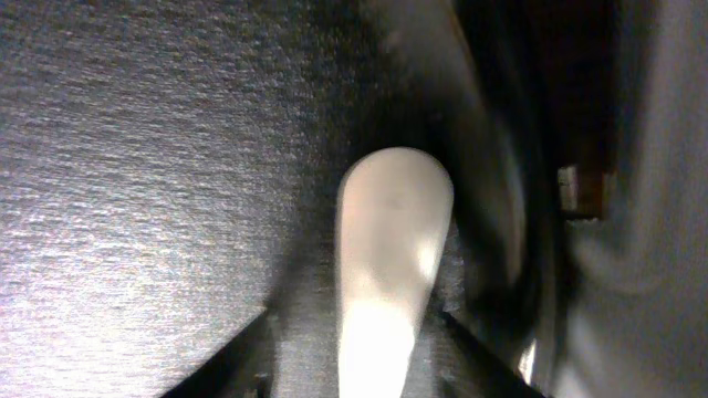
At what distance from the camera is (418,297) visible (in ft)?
0.305

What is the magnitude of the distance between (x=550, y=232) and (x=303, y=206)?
0.062 metres

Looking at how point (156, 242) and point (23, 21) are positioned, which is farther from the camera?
point (156, 242)

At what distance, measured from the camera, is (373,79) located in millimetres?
70

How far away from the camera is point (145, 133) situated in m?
0.072

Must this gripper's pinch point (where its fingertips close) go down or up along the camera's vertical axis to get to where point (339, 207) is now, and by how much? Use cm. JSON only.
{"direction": "up", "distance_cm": 3.3}

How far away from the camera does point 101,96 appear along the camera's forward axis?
68mm

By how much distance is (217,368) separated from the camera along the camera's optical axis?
0.063 m

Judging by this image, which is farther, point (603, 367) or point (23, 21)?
point (603, 367)

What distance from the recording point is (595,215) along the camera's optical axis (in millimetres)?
89

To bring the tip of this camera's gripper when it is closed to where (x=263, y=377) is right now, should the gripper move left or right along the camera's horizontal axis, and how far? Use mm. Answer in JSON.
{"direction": "left", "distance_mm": 20}

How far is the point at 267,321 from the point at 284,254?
1.6 centimetres

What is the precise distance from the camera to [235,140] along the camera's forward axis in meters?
0.073

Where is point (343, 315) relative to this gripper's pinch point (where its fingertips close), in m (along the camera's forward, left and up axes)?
(0.002, 0.002, 0.003)

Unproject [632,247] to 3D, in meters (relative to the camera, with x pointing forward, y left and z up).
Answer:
(0.091, -0.072, -0.013)

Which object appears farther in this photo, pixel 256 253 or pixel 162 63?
pixel 256 253

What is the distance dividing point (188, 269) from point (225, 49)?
2.07 inches

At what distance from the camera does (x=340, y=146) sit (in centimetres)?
7.6

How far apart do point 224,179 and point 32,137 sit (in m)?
0.038

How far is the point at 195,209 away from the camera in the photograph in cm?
8.0

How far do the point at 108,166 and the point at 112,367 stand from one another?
0.065 metres

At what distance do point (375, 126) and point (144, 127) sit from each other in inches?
1.83

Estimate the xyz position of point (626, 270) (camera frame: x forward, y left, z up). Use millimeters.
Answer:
(93, -72, -19)

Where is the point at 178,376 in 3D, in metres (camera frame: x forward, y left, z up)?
(0.106, 0.051, -0.053)

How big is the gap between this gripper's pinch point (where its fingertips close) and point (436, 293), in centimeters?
2.5
